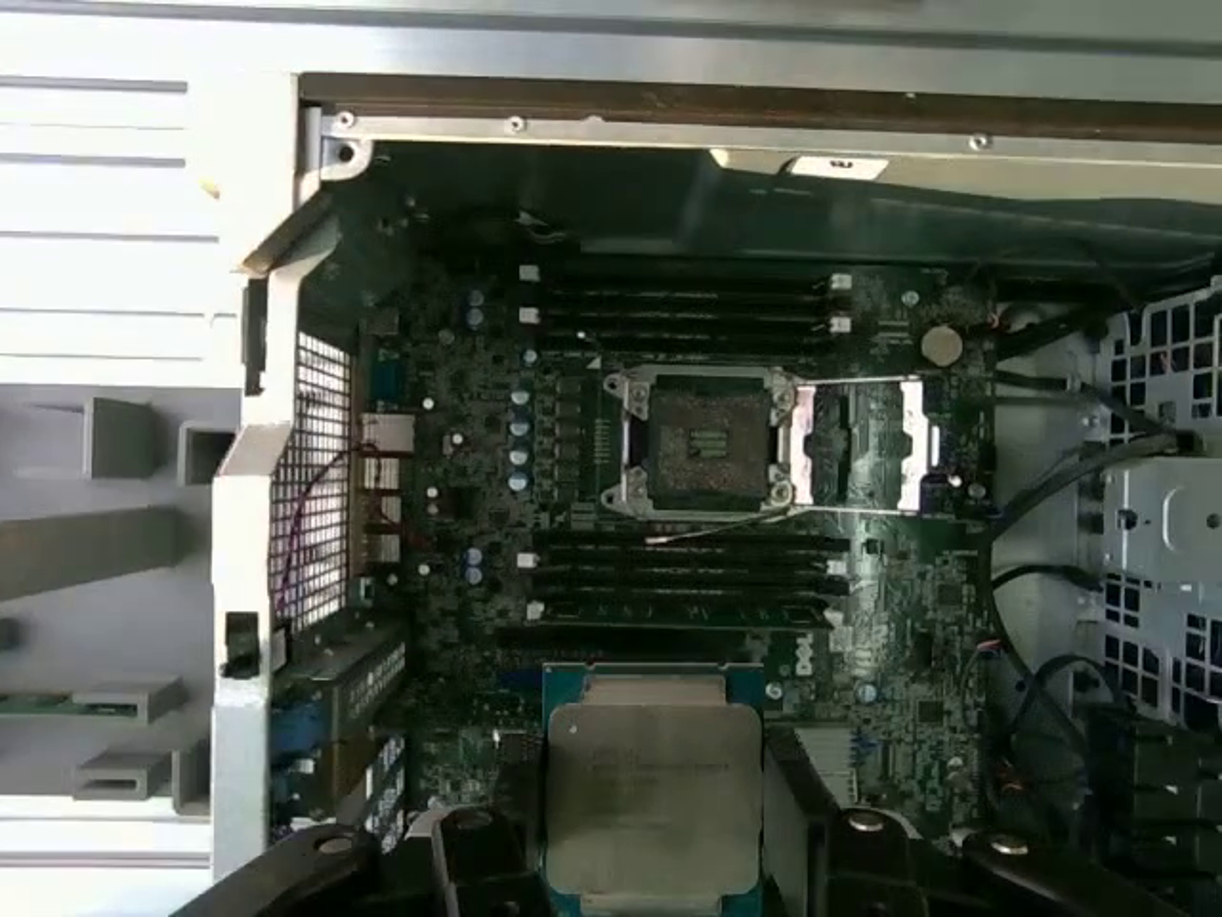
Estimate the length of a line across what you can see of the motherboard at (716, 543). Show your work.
True size: about 29.5 cm
Endpoints: (366, 527), (974, 555)
Apparent size = sqrt((974 - 366)^2 + (555 - 527)^2) = 609 px
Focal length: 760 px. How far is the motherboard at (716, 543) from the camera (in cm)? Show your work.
Distance from the camera = focal length * true size / apparent size = 760 * 29.5 / 609 = 36.8 cm
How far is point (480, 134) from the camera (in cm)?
22.0
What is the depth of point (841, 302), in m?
0.355
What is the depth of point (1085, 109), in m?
0.224
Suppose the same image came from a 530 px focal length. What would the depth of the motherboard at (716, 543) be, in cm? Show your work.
Distance from the camera = focal length * true size / apparent size = 530 * 29.5 / 609 = 25.7 cm
